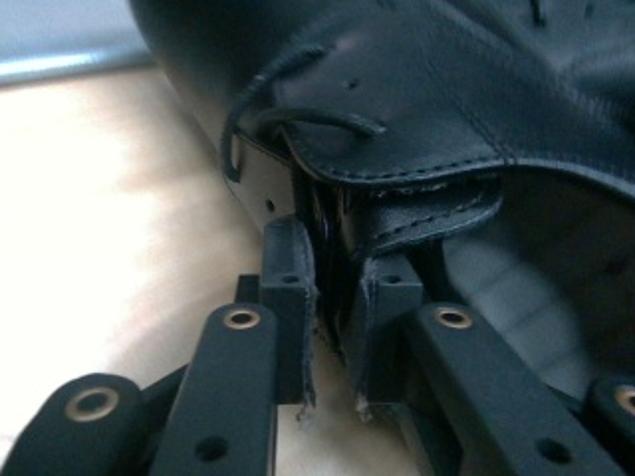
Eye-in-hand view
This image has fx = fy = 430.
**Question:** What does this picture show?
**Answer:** A black robot gripper is up close to a dark leather shoe with stitching and a lace, on a pale wood-like surface.

**Question:** Distance from the wooden table at (40, 246) to the black shoe at (457, 119)?
**Answer:** approx 14.5 cm

**Question:** i need the depth for the black shoe at (457, 119)
**Answer:** Approximately 9.2 cm.

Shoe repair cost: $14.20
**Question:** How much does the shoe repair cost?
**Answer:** $14.20

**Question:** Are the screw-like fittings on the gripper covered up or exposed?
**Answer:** Several brass-coloured ring fittings on the gripper are exposed.

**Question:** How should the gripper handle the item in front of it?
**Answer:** Hold it gently but firmly by its edge so the leather isn't scratched or creased.

